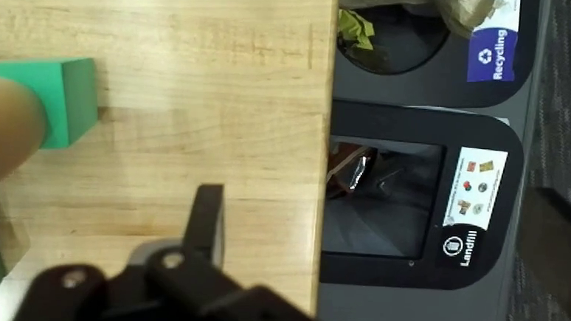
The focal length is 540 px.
How far is the surface at (237, 187) from the surface at (499, 102)? No need to be exact. Spell it out.
Answer:
Sixty-four centimetres.
How far is the surface at (344, 314) from the surface at (251, 281)? No need to be exact. Spell it out.
Answer:
One hundred seventeen centimetres.
How far is the surface at (454, 297) from the surface at (359, 277)? No need to be exact. Spell it out.
Answer:
Seventy centimetres.
delta depth the surface at (454, 297) vs the surface at (251, 281)? No need to be exact. Spell it out.
Answer:
One hundred sixteen centimetres.
distance camera the surface at (237, 187)
No need to be exact. Spell it out.
Answer:
Thirty-two centimetres.
Guess how far the surface at (359, 277) is from the lens. No need to be exact. Spell it out.
Answer:
Ninety centimetres.
What's the camera's distance to the surface at (54, 26)? No need to be exact. Spell it out.
Answer:
Twenty-nine centimetres.
The surface at (499, 102) is it farther from camera than the surface at (344, 314)? Write 1 for yes and 0 for no.
Answer:
0
